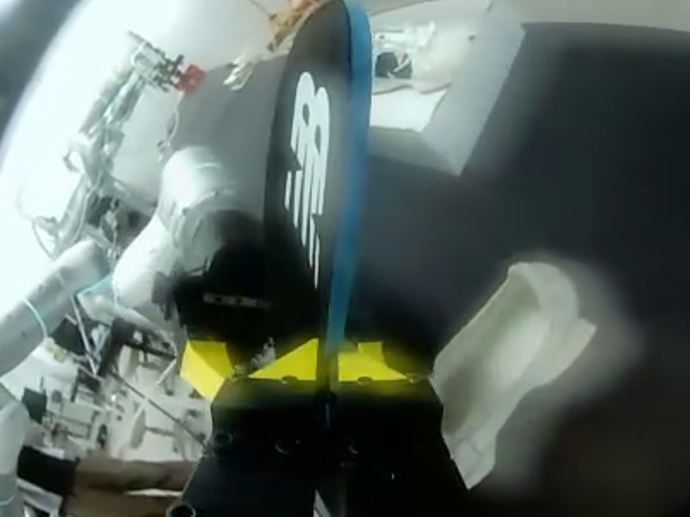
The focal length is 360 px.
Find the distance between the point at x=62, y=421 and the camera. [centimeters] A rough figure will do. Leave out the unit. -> 327
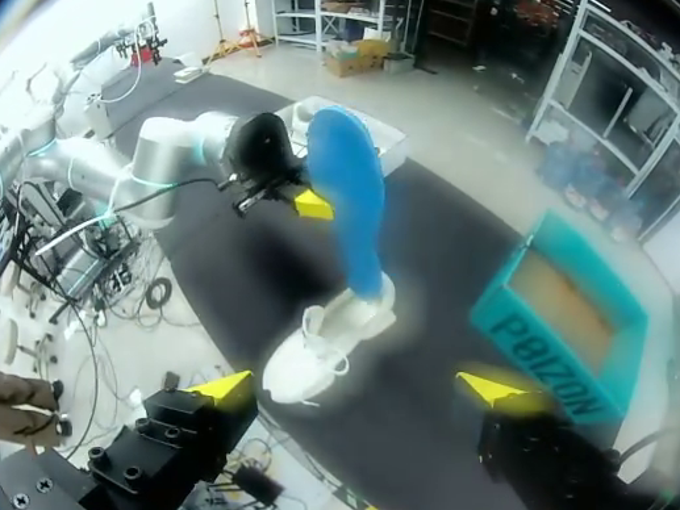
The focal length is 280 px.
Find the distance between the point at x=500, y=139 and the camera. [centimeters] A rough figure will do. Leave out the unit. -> 219
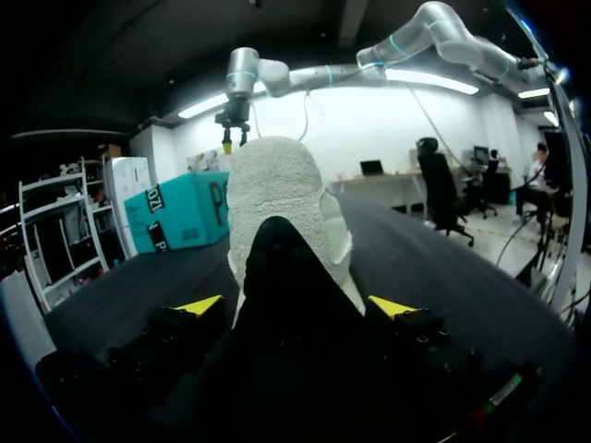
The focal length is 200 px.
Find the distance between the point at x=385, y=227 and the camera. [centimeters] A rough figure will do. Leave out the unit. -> 30
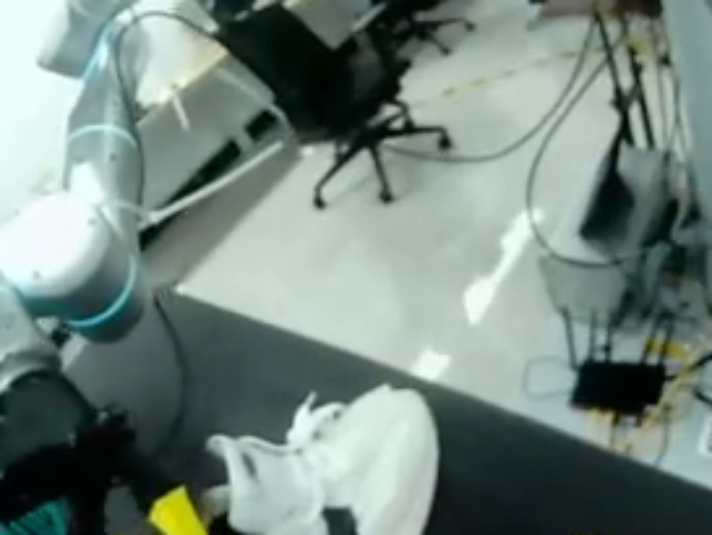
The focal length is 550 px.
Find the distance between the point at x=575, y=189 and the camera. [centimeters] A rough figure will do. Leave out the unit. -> 180
